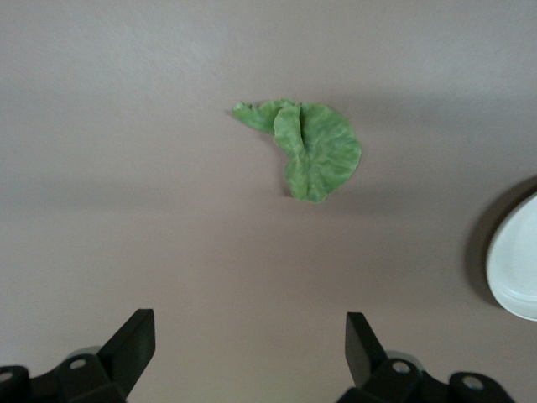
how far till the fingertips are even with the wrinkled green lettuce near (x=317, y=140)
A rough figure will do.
20 cm
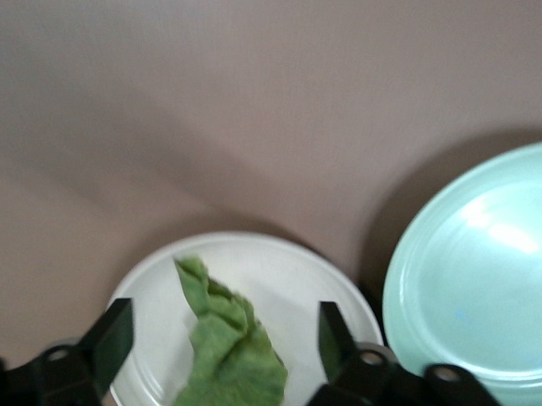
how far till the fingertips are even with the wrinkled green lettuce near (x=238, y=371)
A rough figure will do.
8 cm
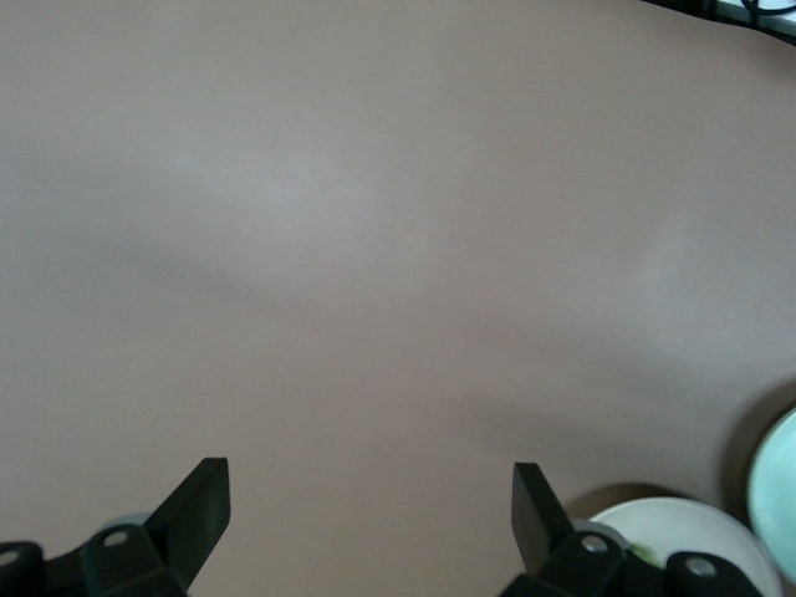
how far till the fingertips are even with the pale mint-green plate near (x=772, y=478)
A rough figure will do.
25 cm
